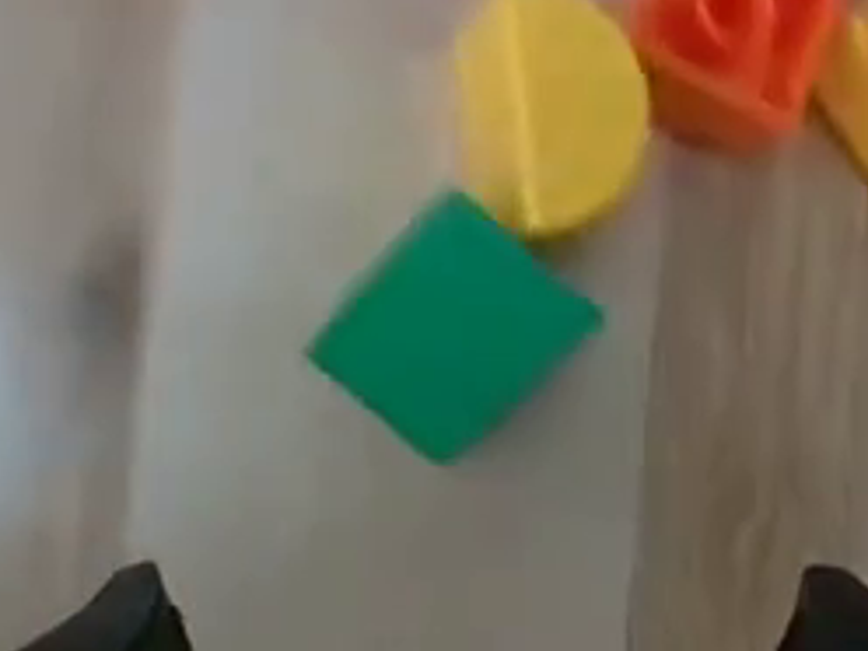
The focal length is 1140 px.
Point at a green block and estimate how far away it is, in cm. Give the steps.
Pixel: (453, 320)
Opposite edges: (376, 267), (531, 398)
Span in pixels = √((531 − 376)² + (398 − 267)²) = 203 px
Real span ≈ 3.1 cm
Distance = focal length × real span ÷ span in pixels = 1140 × 3.1 ÷ 203 = 17.4 cm
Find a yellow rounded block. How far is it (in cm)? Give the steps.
Pixel: (547, 103)
Opposite edges: (452, 111), (648, 99)
Span in pixels = √((648 − 452)² + (111 − 99)²) = 196 px
Real span ≈ 3.1 cm
Distance = focal length × real span ÷ span in pixels = 1140 × 3.1 ÷ 196 = 18.0 cm
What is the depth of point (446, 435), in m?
0.185
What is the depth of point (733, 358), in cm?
20.3
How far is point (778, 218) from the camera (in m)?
0.205
